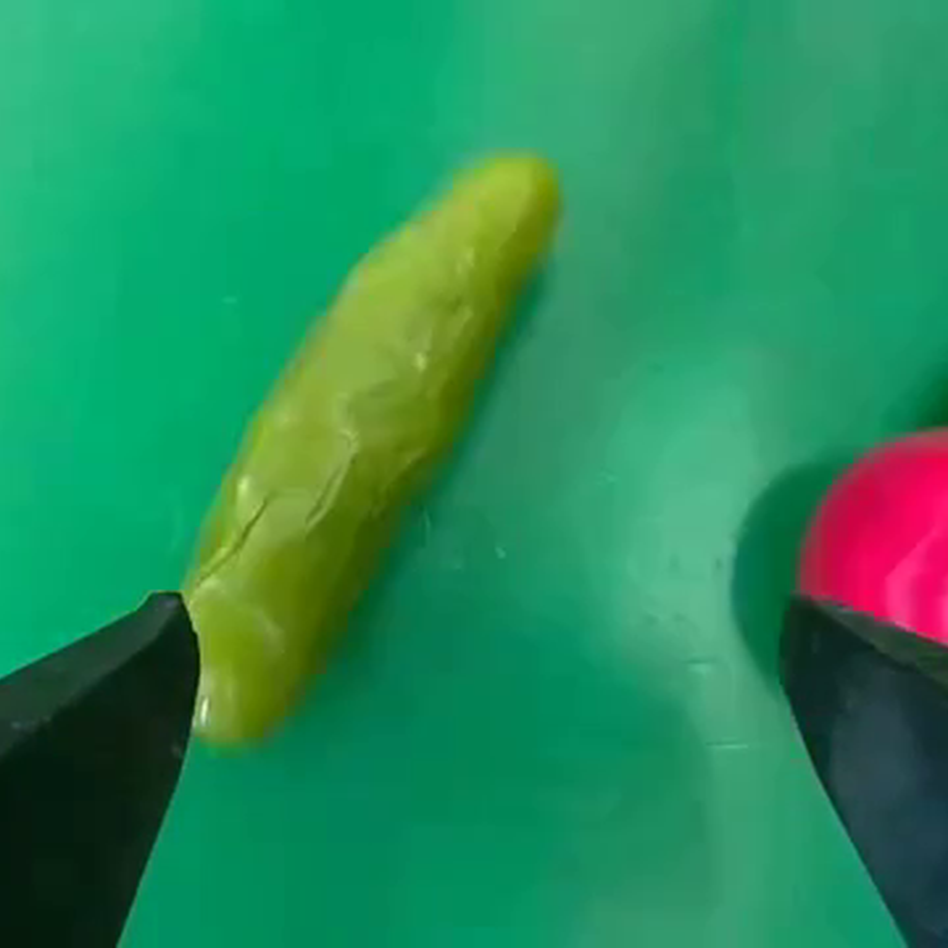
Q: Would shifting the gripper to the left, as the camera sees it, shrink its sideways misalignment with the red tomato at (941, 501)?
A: no
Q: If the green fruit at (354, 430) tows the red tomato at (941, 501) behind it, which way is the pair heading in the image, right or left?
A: left
